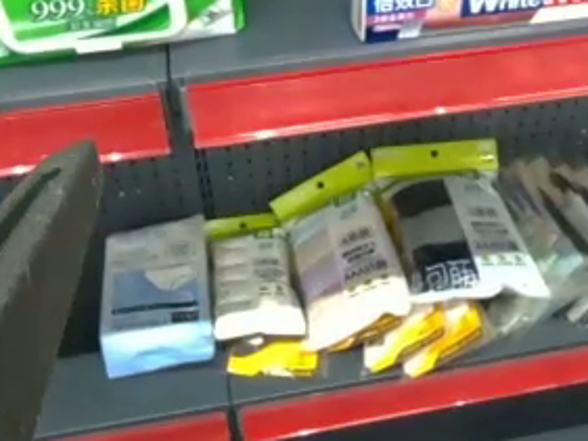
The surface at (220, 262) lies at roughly 78.1 centimetres from the camera.
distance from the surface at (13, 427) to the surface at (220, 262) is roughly 69.1 centimetres
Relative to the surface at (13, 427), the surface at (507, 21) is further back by 34.6 centimetres.
